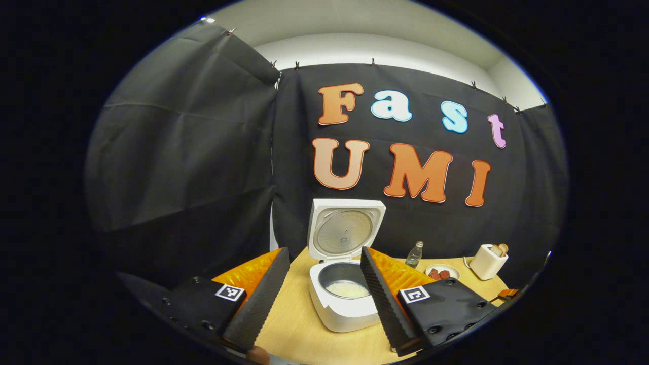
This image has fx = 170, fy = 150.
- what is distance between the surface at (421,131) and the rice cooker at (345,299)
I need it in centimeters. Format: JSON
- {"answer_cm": 85}
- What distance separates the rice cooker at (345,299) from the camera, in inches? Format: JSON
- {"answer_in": 12}
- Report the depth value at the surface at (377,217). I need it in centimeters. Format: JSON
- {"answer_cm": 44}
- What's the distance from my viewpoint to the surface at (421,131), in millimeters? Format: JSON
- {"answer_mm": 677}
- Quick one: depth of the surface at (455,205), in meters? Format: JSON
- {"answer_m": 0.65}
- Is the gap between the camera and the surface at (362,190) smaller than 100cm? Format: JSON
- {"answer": true}
